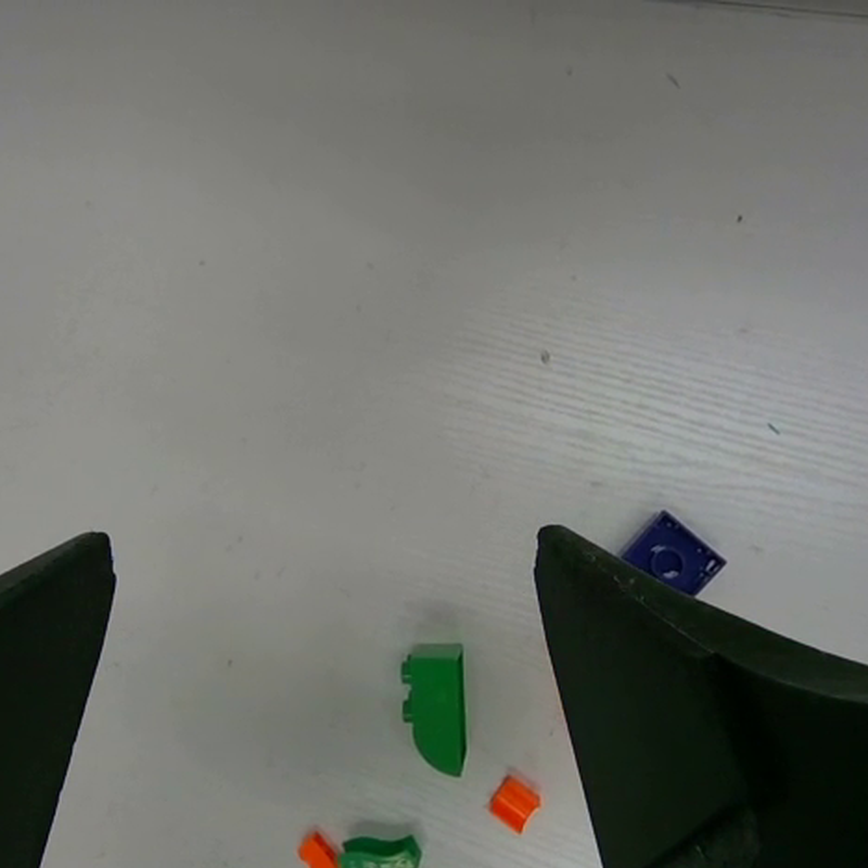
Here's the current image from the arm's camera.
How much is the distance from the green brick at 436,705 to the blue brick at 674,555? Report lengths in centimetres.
11.5 centimeters
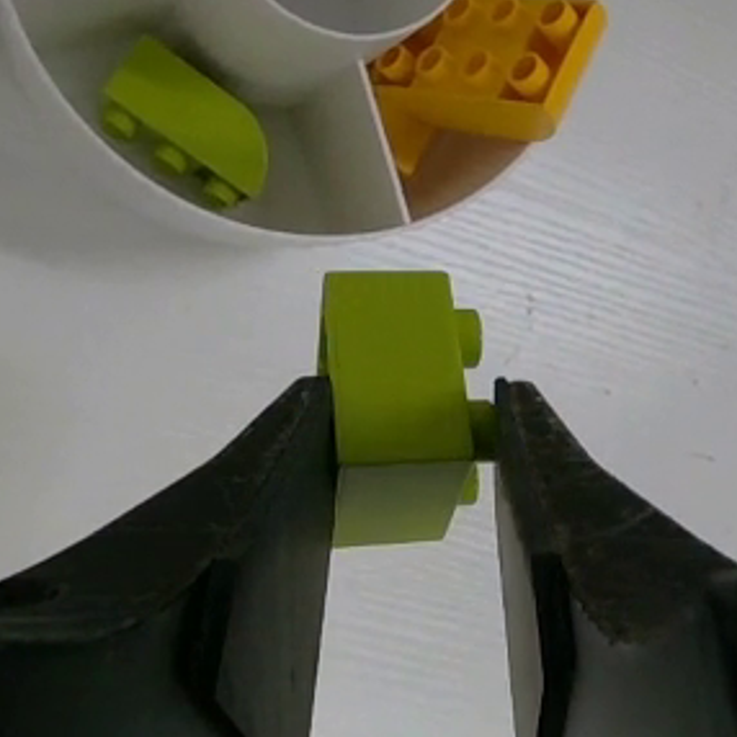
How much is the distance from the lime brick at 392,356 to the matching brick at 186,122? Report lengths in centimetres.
14.2 centimeters
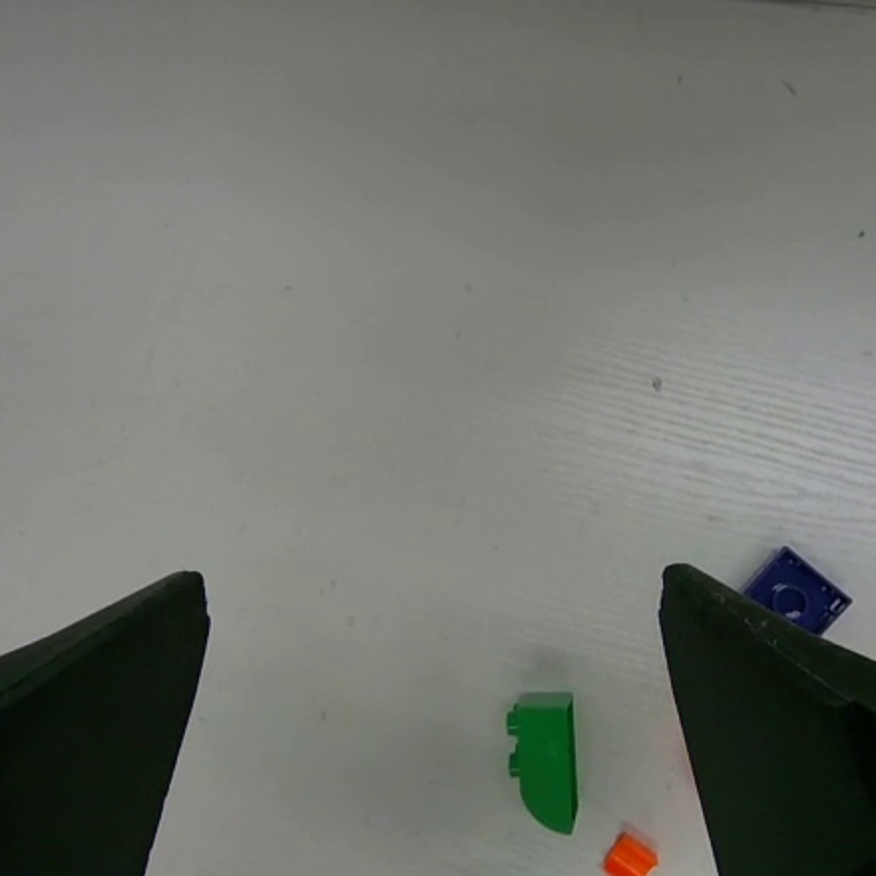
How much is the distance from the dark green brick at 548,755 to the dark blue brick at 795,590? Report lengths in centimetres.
11.4 centimeters
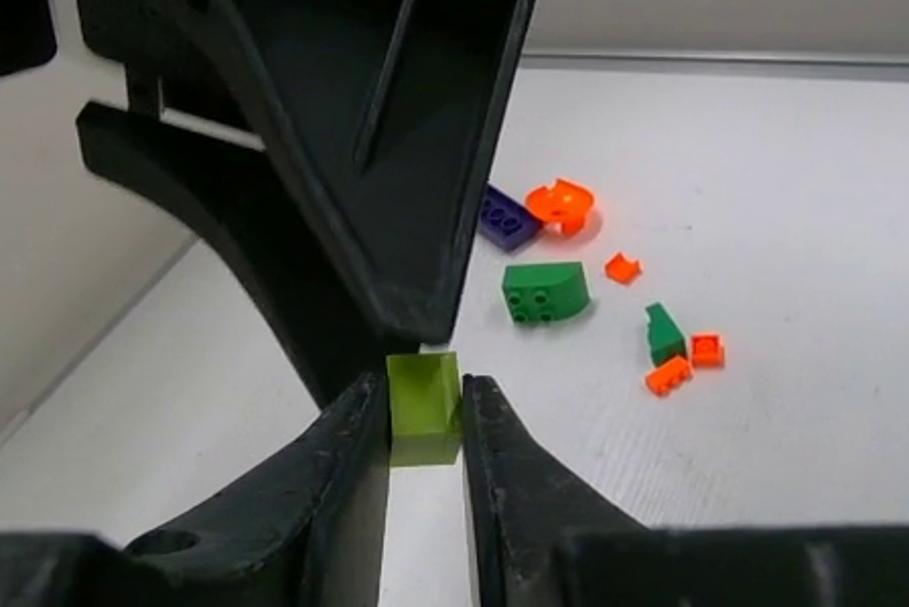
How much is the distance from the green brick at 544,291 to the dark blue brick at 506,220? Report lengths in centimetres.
9.6 centimeters
